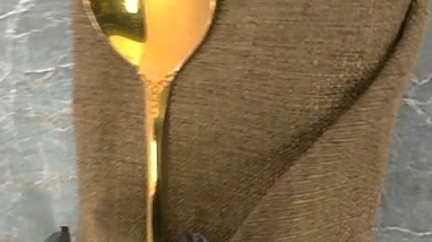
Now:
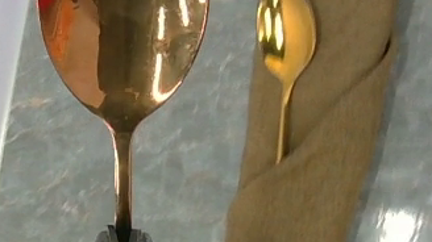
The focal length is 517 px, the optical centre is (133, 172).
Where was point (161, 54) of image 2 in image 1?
moved
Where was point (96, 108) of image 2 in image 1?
moved
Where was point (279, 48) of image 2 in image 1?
[128, 11]
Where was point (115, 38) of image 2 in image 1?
moved
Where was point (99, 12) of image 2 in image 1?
moved
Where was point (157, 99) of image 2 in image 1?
moved
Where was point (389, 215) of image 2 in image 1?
out of view
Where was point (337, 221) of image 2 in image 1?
out of view
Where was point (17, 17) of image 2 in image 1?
out of view
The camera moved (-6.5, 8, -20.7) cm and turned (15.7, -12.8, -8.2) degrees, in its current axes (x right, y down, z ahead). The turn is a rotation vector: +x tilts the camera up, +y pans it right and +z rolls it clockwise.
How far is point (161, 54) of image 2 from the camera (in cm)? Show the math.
In image 1: it moved, so can't triangulate
Depth by eye ≈ 12.9 cm
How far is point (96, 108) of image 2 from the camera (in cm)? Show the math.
In image 1: it moved, so can't triangulate
Depth by eye ≈ 13.2 cm
